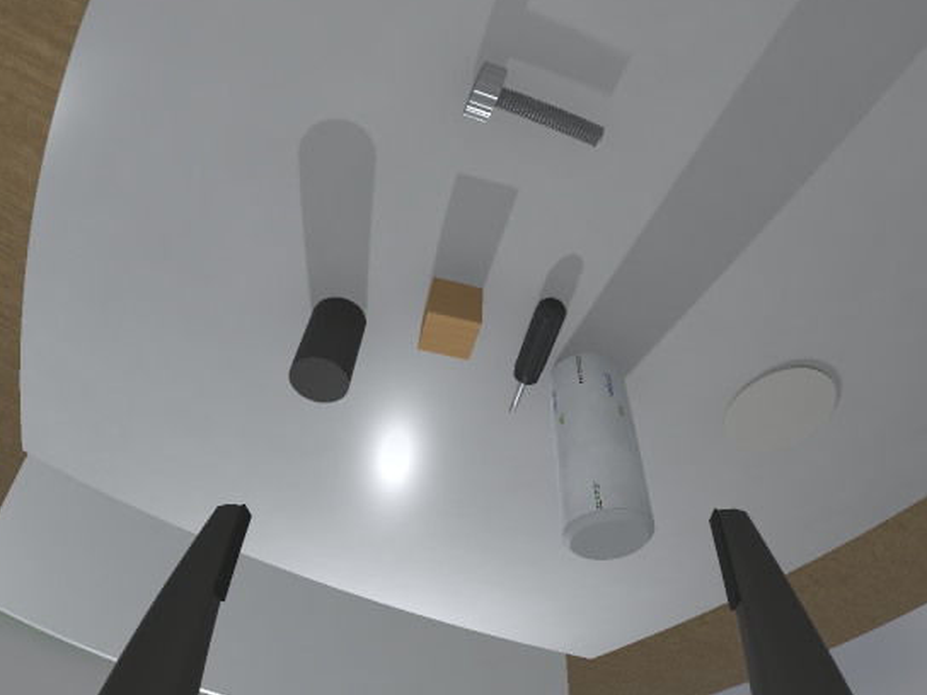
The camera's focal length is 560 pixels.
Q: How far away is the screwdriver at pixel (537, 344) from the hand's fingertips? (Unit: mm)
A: It measures 238 millimeters.
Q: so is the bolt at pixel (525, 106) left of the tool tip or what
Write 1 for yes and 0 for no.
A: 0
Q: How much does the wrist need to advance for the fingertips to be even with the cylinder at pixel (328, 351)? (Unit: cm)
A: 17.3 centimeters or so.
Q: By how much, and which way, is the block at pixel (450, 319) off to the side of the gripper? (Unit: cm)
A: 3.0 centimeters to the left.
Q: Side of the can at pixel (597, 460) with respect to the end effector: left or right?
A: Right, judging by the image.
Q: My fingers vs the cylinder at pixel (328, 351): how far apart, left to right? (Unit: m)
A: Around 0.100 meters to the left.
